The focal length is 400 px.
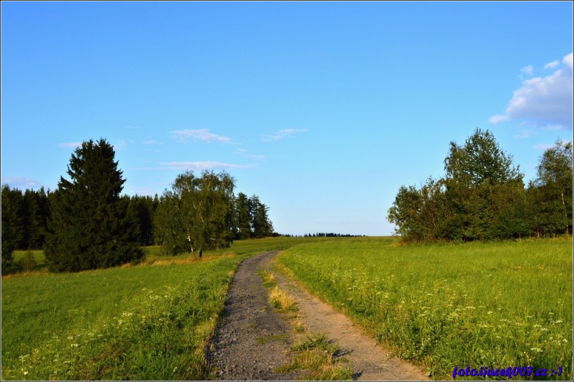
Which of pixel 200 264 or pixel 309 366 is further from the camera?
pixel 200 264

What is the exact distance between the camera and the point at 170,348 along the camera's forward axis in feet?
26.4

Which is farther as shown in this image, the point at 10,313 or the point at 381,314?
the point at 10,313

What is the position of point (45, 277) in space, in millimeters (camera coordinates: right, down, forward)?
(-22717, 8173, 37469)

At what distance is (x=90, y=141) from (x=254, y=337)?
1826 inches

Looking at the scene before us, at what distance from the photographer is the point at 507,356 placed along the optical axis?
654 cm

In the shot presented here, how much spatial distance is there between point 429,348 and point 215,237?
44.6 meters

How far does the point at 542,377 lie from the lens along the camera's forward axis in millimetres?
6305

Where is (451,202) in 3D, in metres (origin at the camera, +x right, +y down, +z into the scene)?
(19.85, 1.38, 47.94)

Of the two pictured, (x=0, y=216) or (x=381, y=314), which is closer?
(x=381, y=314)

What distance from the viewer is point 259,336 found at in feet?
32.1

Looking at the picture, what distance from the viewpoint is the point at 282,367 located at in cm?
734

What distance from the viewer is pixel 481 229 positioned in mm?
45625

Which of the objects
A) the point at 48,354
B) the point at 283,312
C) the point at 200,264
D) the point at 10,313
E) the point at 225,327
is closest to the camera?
the point at 48,354

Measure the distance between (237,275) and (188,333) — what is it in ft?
53.2

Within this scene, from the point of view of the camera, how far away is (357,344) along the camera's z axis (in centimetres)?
883

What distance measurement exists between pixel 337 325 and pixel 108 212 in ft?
140

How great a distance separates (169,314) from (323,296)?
602cm

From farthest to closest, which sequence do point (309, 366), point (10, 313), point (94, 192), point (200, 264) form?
1. point (94, 192)
2. point (200, 264)
3. point (10, 313)
4. point (309, 366)

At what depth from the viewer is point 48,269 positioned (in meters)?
46.6

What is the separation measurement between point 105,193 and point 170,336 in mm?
43109

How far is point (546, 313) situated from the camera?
34.3 ft

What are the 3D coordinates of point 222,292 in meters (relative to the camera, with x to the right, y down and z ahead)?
(-2.78, 4.36, 17.06)
